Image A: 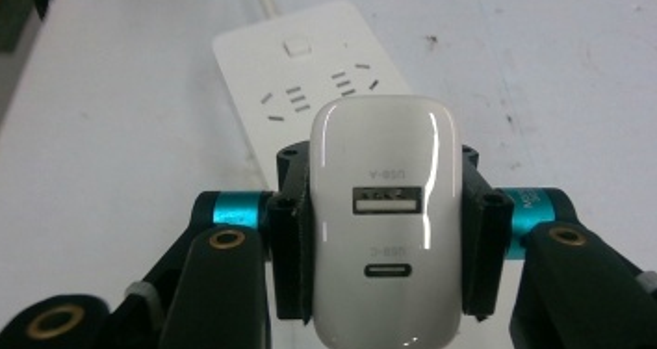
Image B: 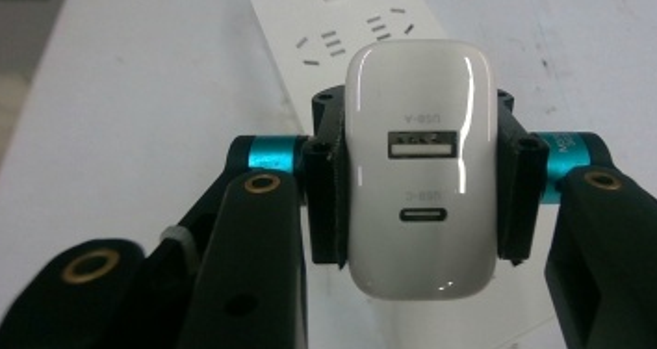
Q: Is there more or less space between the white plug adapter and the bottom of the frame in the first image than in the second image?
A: less
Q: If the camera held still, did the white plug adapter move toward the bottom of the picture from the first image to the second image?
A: no
